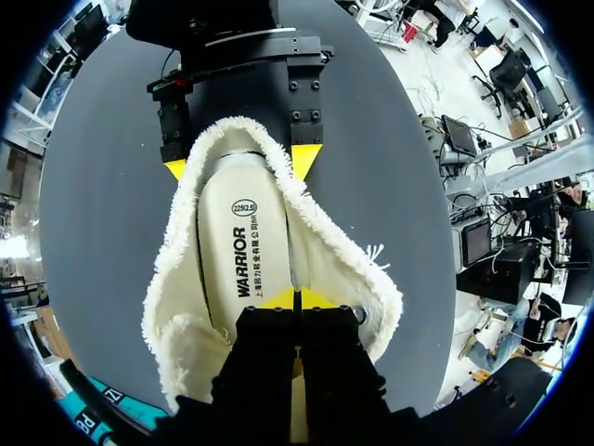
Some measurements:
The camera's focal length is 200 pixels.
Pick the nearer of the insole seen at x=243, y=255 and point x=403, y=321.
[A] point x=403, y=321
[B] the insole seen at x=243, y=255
B
